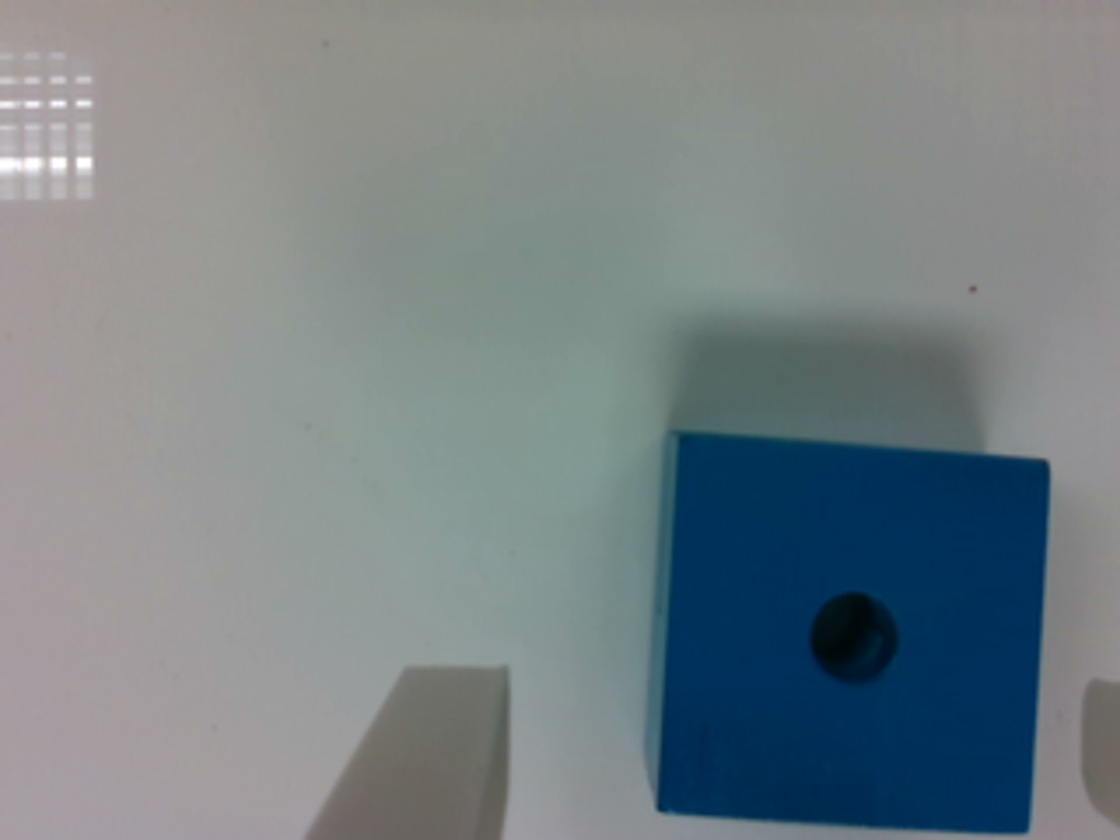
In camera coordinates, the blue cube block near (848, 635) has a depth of 21 cm.
